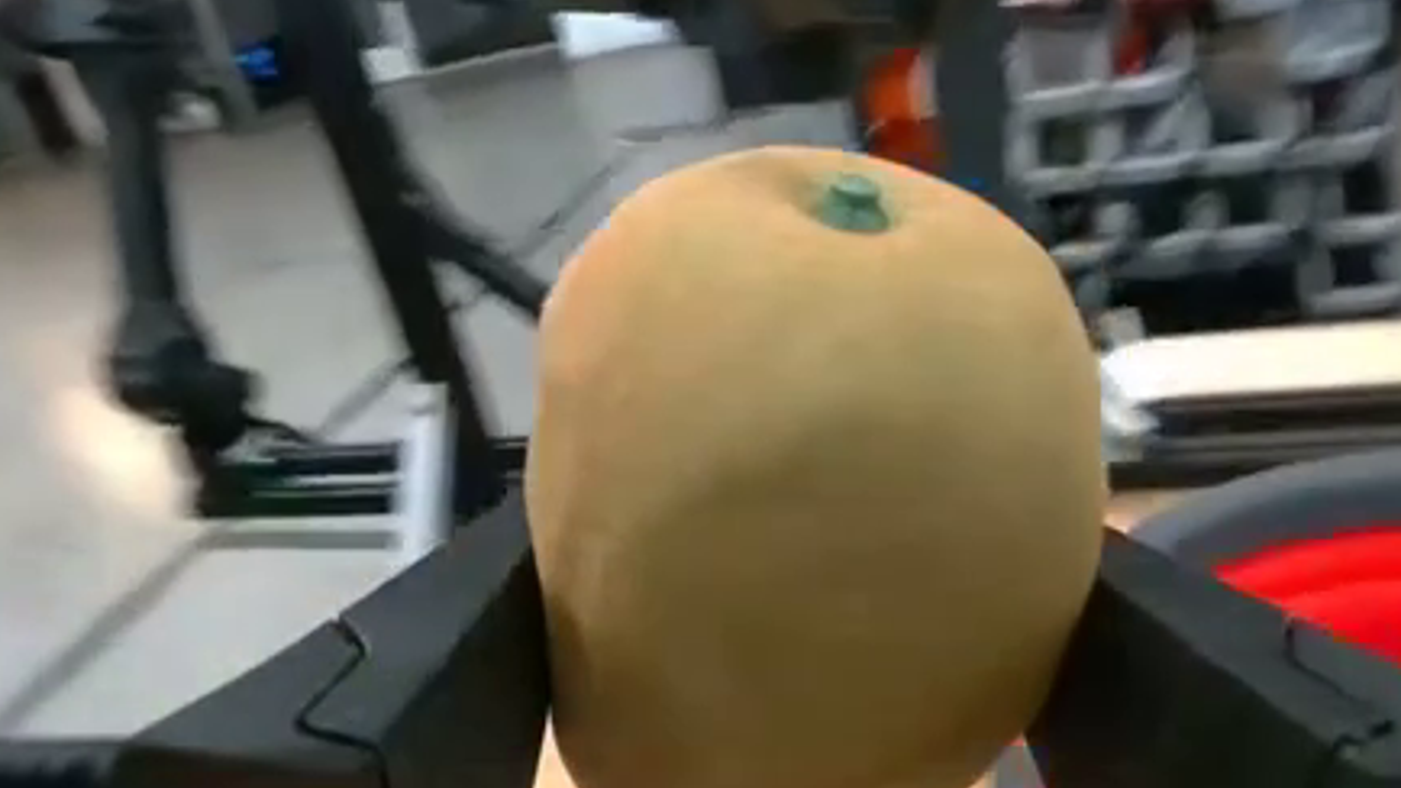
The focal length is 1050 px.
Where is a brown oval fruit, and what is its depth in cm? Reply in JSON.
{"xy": [815, 473], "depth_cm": 7.5}
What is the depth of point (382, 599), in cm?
7.8
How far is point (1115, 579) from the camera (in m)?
0.082
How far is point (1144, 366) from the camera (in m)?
0.719
